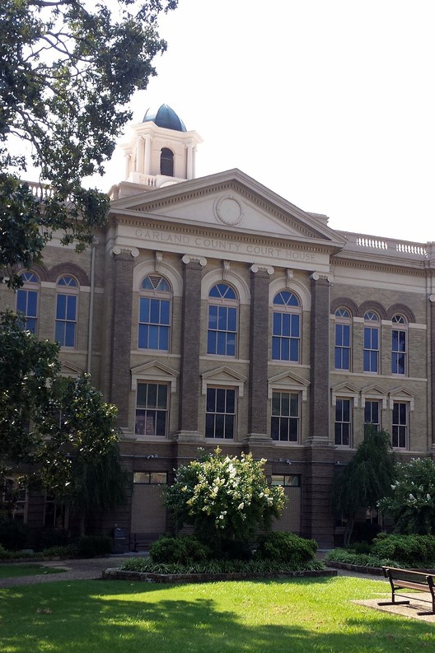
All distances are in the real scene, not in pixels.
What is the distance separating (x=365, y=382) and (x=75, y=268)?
1471cm

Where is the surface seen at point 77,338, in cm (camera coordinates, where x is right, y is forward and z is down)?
(-587, 3610, 48)

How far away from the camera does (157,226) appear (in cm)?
3675

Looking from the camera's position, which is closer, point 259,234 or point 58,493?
point 58,493

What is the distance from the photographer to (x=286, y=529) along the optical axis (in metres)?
37.6

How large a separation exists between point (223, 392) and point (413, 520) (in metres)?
11.5

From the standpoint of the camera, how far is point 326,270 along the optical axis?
3975 cm

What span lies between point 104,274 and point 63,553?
12.1m

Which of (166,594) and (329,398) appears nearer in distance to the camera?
(166,594)

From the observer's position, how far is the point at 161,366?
3619 cm

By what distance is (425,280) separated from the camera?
1690 inches

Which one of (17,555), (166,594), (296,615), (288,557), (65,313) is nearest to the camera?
(296,615)

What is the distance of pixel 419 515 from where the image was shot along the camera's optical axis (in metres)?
28.9

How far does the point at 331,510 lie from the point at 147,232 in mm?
14511

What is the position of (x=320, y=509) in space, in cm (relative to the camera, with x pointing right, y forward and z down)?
(454, 3768, 803)

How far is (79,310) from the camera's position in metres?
36.3

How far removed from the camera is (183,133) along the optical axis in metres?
46.6

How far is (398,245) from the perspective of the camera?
43060 millimetres

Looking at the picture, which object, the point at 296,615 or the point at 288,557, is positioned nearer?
the point at 296,615

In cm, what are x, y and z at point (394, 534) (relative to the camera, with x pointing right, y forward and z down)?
(577, 2803, 681)

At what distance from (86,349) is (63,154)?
16.1m

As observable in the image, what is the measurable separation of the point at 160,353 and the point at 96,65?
57.9ft

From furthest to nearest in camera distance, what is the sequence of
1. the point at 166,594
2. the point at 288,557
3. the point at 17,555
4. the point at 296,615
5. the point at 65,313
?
the point at 65,313
the point at 17,555
the point at 288,557
the point at 166,594
the point at 296,615
